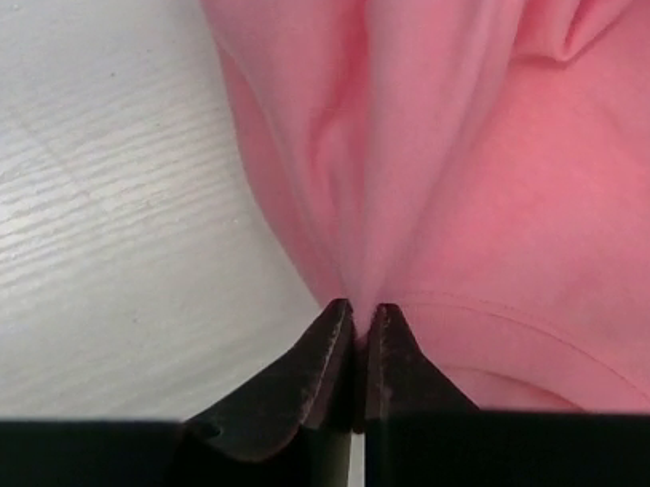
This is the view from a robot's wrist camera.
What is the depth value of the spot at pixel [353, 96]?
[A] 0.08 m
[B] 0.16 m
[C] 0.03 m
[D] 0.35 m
B
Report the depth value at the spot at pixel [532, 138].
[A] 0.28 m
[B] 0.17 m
B
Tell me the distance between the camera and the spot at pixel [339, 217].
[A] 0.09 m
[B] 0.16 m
B
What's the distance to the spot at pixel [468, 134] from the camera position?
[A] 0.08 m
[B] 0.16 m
B
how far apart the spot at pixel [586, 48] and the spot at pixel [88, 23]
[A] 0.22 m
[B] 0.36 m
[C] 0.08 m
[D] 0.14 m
D
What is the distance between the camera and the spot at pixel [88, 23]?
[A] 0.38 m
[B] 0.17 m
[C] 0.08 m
B
